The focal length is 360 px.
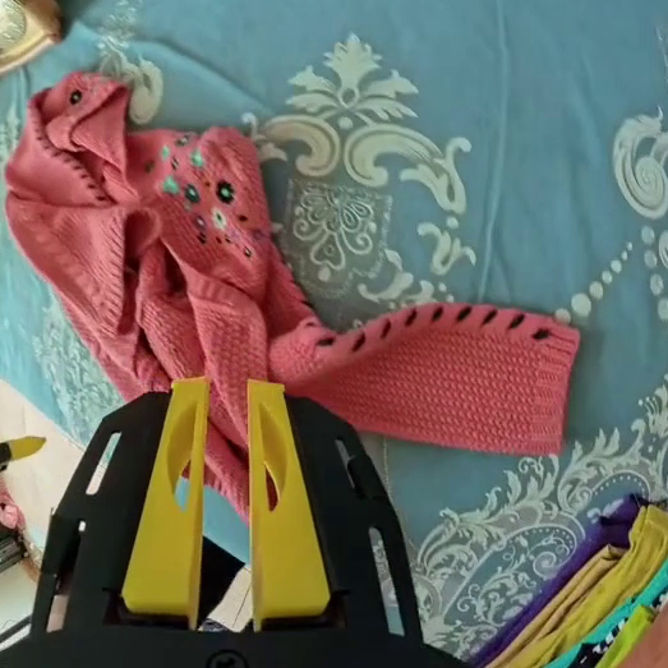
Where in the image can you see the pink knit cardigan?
(185, 282)

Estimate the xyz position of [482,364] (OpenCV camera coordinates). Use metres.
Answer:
(0.122, 0.021, 0.288)

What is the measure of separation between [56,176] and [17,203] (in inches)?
3.50

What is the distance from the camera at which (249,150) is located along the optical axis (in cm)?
30.1

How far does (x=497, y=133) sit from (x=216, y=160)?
240 millimetres

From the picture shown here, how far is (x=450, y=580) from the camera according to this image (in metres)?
0.323

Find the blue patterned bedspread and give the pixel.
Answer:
(505, 26)

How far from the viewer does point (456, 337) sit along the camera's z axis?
0.957 feet

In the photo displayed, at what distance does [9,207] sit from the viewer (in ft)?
1.283

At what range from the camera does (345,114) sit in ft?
0.977

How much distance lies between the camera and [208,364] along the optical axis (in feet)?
0.987

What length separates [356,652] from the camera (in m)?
0.043

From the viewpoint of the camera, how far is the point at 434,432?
30.3 cm

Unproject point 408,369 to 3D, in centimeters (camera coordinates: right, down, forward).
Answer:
(6.3, 2.8, 30.2)

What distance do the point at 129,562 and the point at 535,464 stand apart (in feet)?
1.094

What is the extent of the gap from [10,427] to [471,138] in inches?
112.73
